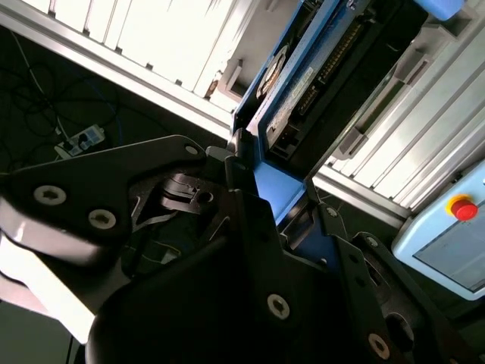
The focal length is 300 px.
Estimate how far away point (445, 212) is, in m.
0.434
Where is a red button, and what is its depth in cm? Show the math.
Location: (464, 208)
Opposite edges: (456, 201), (472, 217)
Span in pixels = sqrt((472 - 456)^2 + (217 - 201)^2) = 23 px
Actual span ≈ 3.0 cm
Distance = focal length * actual span / span in pixels = 300 * 3.0 / 23 = 39.1 cm
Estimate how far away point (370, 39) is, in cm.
11.3
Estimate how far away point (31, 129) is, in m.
1.273
